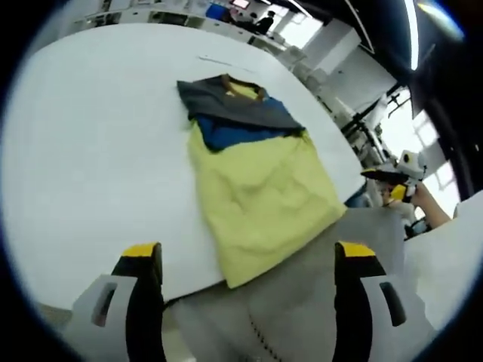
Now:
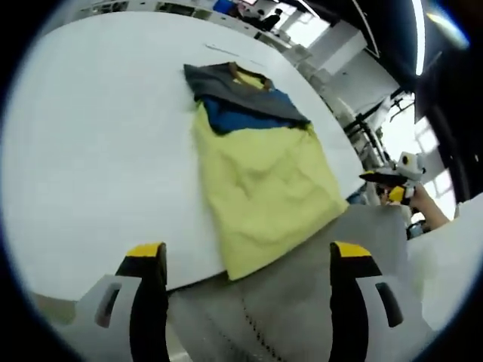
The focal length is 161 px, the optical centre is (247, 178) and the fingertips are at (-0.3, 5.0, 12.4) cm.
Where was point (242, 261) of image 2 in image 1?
[240, 270]
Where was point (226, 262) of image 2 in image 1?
[224, 273]
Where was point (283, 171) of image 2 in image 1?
[278, 181]
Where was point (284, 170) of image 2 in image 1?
[279, 179]
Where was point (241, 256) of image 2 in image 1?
[239, 266]
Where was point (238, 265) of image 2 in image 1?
[237, 274]
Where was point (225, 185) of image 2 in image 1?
[221, 204]
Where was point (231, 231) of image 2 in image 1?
[228, 245]
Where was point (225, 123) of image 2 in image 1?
[219, 140]
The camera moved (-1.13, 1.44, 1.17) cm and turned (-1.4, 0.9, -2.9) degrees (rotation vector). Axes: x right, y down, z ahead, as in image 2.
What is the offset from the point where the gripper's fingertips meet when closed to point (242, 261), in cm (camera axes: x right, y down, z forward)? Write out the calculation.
Match in image 1: (240, 270)
Lens distortion: too large to triangulate
Depth: about 15.2 cm
Right of the camera: about -0.5 cm
Down from the camera: about 8.8 cm
From the fingertips = (right, down, depth) - fingertips = (-0.5, 8.8, 15.2) - (-0.3, 5.0, 12.4) = (-0.2, 3.8, 2.8) cm
Between the fingers? no
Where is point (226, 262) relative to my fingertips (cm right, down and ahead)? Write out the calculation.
Match in image 1: (224, 273)
Lens distortion: too large to triangulate
Depth: about 14.4 cm
Right of the camera: about -2.2 cm
Down from the camera: about 8.5 cm
From the fingertips = (right, down, depth) - fingertips = (-2.2, 8.5, 14.4) - (-0.3, 5.0, 12.4) = (-1.9, 3.5, 2.0) cm
Between the fingers? no
